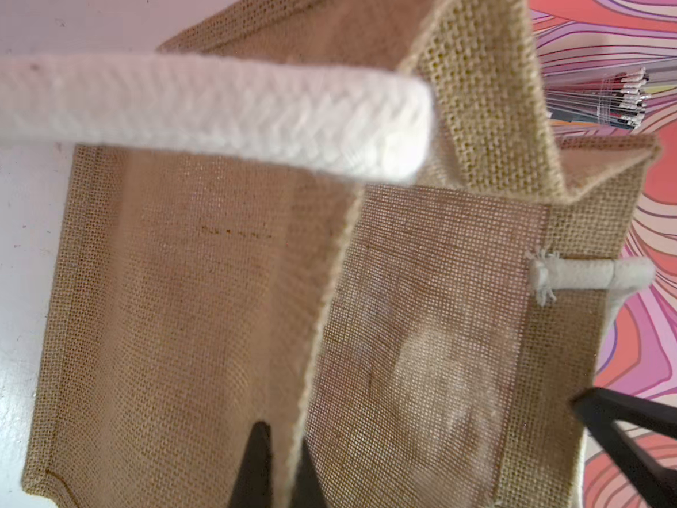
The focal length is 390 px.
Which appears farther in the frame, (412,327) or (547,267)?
(412,327)

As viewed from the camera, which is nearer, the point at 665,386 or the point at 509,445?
the point at 509,445

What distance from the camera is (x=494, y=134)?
0.314ft

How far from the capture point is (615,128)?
0.701m

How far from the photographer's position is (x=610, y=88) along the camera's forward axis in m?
0.682

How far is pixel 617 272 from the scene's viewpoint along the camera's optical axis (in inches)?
7.86

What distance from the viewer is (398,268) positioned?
248mm

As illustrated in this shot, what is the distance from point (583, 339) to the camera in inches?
8.11

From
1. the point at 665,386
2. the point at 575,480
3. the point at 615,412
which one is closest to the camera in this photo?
the point at 615,412

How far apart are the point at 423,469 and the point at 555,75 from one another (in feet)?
2.616

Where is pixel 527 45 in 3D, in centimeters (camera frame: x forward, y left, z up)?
(7.8, -3.5, 3.7)

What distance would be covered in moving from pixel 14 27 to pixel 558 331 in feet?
1.024

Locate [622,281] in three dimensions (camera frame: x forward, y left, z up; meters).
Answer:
(0.200, -0.124, -0.010)

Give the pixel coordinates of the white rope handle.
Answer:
[195,109]

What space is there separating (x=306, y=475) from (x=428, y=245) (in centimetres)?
18.0

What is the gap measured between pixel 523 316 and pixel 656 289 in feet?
2.243

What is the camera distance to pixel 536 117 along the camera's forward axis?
9.0 cm

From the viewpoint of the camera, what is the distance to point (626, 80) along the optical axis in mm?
671
